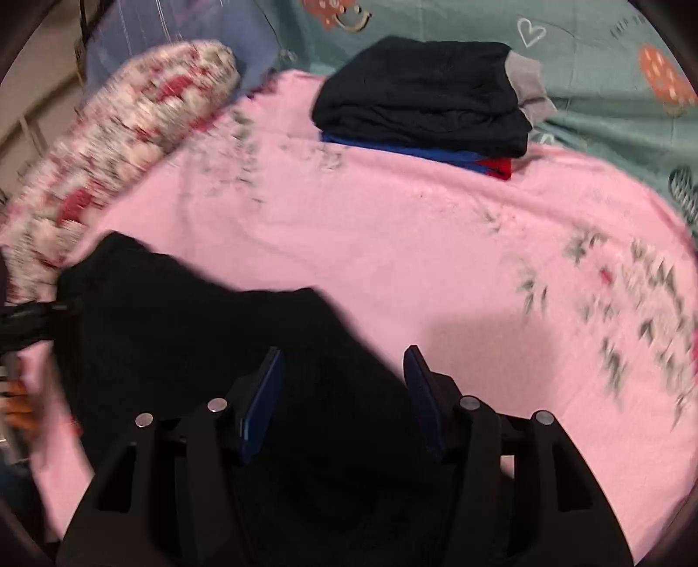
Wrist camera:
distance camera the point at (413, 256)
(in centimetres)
21.0 centimetres
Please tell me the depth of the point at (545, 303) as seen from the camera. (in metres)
0.176 metres
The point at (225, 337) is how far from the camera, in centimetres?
16.3 centimetres
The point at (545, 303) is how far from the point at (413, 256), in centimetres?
12.1 centimetres
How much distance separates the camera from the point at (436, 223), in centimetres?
22.4 centimetres
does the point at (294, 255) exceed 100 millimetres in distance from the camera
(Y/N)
Y
